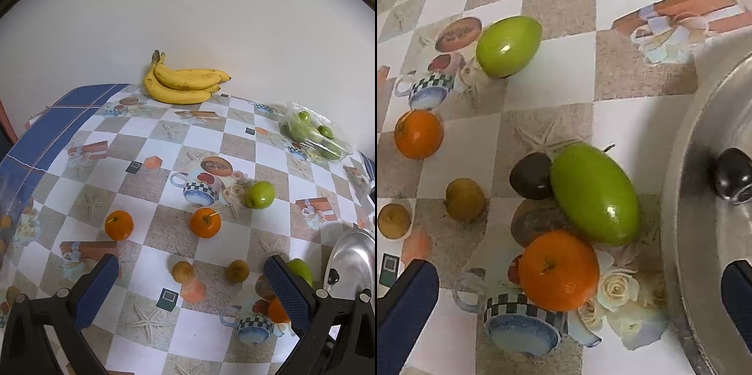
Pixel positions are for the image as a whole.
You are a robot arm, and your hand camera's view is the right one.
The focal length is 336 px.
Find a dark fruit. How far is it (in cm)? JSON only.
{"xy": [530, 174], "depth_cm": 18.6}
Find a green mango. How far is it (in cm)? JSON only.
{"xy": [595, 194], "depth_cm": 15.7}
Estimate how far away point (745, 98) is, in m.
0.166
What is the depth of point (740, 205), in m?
0.160
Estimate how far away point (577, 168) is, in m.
0.165
